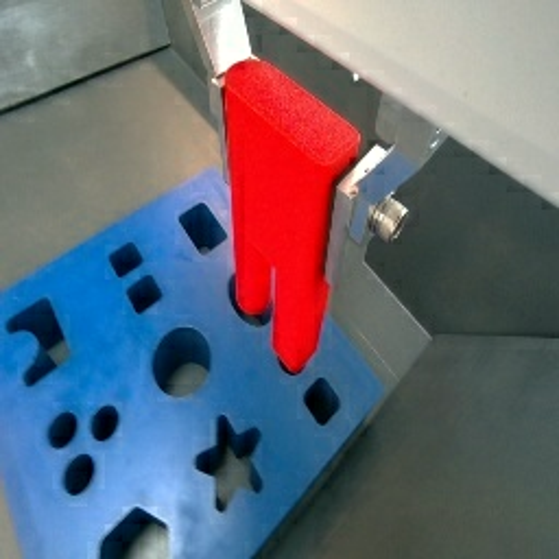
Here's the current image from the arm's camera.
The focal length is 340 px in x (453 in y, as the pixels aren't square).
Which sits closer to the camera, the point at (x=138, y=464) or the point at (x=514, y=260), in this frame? the point at (x=138, y=464)
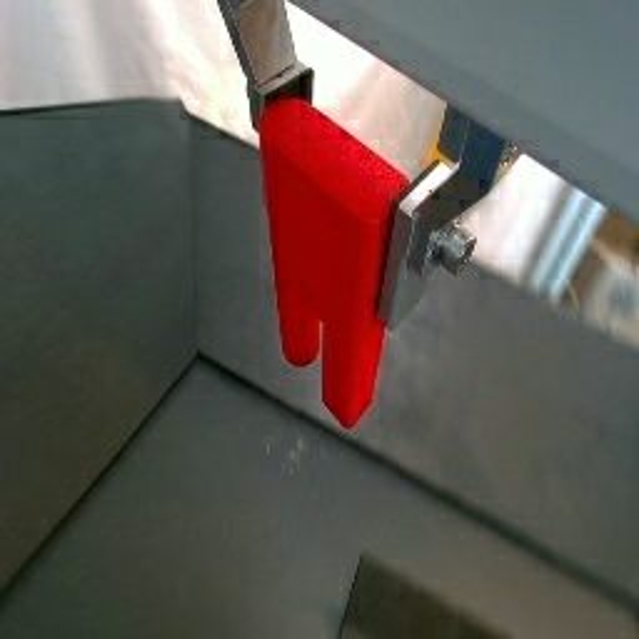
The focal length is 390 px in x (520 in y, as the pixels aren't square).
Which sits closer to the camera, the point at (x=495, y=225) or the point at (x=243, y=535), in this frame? the point at (x=243, y=535)
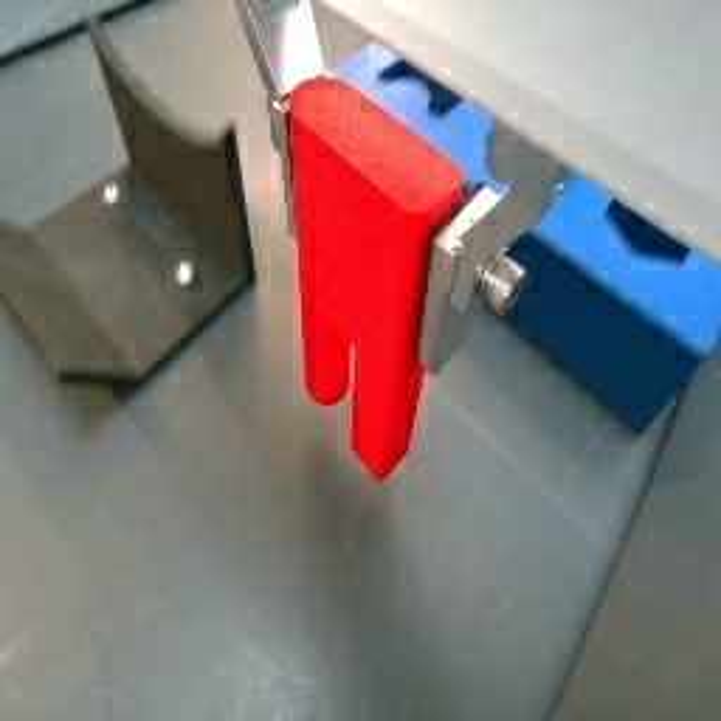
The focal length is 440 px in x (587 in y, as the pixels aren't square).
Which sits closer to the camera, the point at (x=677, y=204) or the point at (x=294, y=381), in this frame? the point at (x=677, y=204)
